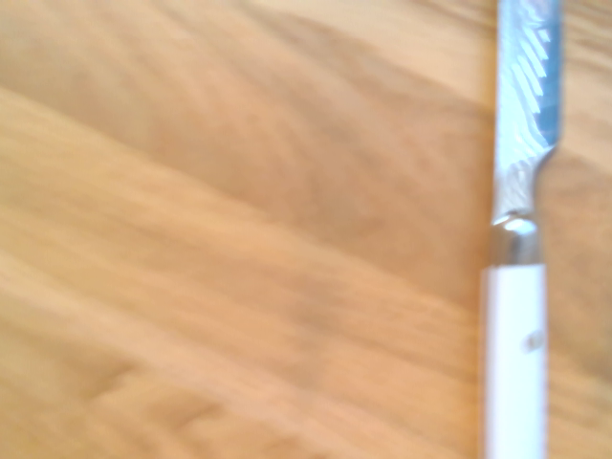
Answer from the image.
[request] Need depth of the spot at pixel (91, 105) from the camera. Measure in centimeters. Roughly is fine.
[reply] 16 cm.
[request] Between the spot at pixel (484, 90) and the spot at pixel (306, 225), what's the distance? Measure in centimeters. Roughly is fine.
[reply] It comes to 6 cm.
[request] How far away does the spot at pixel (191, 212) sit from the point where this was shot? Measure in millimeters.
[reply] Approximately 159 mm.
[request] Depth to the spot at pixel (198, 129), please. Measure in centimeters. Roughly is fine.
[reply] Roughly 16 cm from the viewpoint.
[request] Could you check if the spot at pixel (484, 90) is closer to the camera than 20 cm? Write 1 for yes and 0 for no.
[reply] 1
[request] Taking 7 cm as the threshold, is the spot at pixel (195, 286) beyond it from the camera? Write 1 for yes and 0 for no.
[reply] 1
